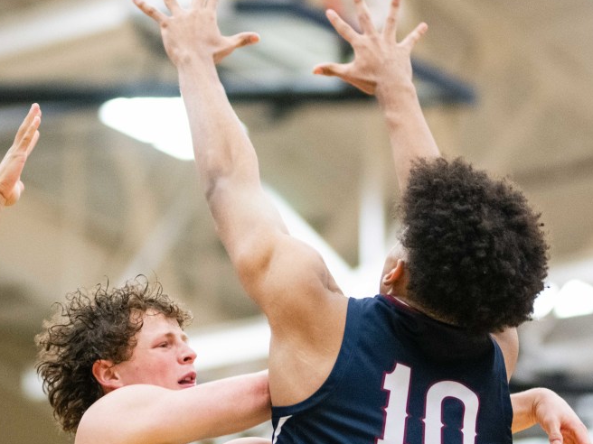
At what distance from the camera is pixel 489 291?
5.86 meters

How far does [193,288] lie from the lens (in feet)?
114

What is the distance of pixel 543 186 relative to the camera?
103 feet

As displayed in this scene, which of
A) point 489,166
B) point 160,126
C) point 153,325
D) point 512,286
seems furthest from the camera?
point 489,166

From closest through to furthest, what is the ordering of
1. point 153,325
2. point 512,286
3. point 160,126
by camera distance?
point 512,286, point 153,325, point 160,126

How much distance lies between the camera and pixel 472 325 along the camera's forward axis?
5957 millimetres

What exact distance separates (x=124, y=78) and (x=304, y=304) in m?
19.4

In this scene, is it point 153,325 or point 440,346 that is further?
point 153,325

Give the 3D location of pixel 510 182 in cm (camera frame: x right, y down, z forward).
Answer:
(50, -9, 632)

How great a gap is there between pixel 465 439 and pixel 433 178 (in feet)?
1.95

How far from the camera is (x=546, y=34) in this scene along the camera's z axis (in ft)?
87.3

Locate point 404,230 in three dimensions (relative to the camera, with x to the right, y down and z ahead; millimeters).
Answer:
(243, 19, 6086)

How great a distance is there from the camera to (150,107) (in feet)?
59.5

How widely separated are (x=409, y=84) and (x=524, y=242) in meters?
1.57

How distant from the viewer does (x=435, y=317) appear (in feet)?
19.8

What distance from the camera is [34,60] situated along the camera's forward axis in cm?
1980

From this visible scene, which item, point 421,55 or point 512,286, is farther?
point 421,55

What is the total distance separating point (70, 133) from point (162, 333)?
21648 mm

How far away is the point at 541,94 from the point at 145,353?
18.3m

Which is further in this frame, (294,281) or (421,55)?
(421,55)

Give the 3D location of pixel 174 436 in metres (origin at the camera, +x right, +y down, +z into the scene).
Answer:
(-0.28, 0.50, 6.29)

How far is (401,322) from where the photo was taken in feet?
19.8

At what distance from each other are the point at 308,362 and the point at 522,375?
18862mm
